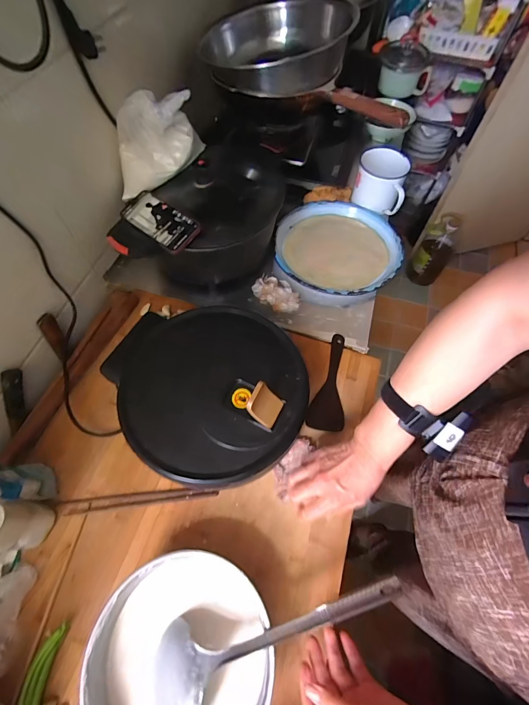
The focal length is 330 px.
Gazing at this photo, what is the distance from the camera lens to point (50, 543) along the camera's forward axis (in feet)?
1.668

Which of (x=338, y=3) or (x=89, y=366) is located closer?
(x=89, y=366)

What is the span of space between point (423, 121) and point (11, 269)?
142.3 centimetres

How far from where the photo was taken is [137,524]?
0.527m

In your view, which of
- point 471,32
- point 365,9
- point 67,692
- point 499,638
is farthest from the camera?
point 471,32

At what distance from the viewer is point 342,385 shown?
25.45 inches

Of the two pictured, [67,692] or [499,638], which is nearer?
[499,638]

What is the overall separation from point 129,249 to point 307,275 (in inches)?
15.19

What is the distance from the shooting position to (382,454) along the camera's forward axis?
409mm

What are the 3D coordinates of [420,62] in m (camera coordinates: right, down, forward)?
(0.486, -0.906, 1.015)

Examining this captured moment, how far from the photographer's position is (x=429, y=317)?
1562 millimetres

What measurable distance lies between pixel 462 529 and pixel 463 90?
145.3 centimetres

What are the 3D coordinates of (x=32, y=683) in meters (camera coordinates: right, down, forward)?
(-0.308, 0.441, 0.433)

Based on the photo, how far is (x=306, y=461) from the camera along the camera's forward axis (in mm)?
469

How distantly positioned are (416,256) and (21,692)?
1.797m

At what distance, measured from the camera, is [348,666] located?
0.406 m

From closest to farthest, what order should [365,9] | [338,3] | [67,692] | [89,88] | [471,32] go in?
[67,692], [89,88], [338,3], [365,9], [471,32]

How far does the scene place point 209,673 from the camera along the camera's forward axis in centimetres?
37.6

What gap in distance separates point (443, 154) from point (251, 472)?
60.40 inches

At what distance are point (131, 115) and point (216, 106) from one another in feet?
1.754

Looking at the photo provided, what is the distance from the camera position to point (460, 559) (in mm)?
339

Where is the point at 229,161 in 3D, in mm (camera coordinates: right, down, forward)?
(-78, -431, 733)

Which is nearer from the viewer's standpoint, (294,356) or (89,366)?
(294,356)
